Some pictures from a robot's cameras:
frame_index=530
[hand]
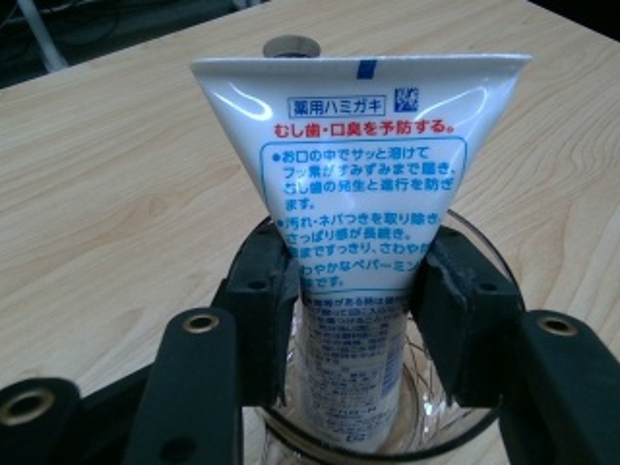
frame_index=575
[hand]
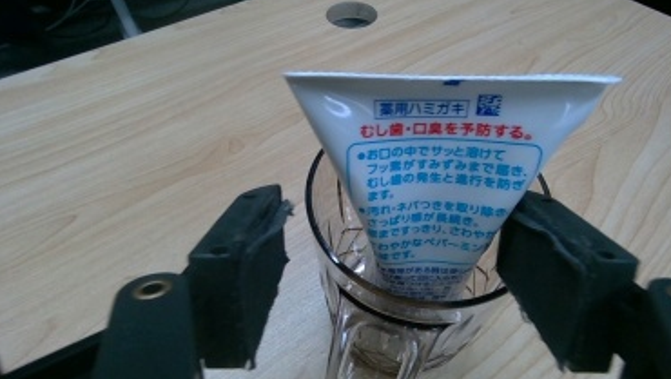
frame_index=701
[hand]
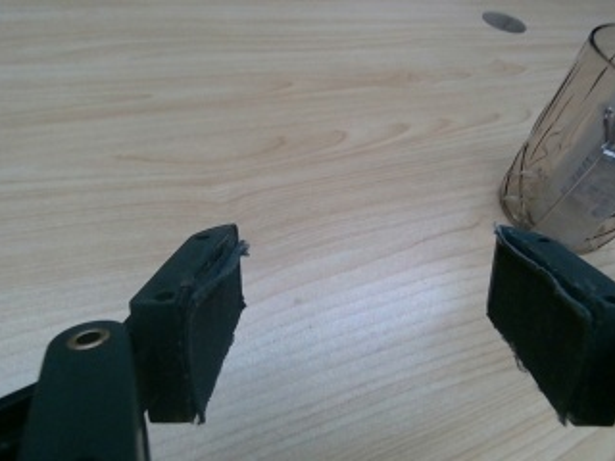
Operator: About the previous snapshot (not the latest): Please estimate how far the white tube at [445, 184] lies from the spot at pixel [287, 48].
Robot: ~12.1 inches
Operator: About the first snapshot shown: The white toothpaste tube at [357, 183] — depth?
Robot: ~3.2 inches
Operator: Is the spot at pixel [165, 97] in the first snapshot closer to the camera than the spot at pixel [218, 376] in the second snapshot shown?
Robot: no
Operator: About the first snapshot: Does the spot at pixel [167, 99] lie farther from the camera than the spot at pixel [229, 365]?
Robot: yes
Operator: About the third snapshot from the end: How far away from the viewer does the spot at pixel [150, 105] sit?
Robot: ~12.2 inches
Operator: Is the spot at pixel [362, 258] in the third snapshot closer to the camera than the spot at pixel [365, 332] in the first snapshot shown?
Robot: no
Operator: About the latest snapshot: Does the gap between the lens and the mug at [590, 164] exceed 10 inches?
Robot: no
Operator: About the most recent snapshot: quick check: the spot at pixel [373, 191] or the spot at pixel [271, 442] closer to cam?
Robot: the spot at pixel [271, 442]
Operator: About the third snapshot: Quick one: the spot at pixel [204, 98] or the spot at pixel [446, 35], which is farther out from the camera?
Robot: the spot at pixel [446, 35]
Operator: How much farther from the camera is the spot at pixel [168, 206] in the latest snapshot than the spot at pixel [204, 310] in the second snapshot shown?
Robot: 5.8 inches
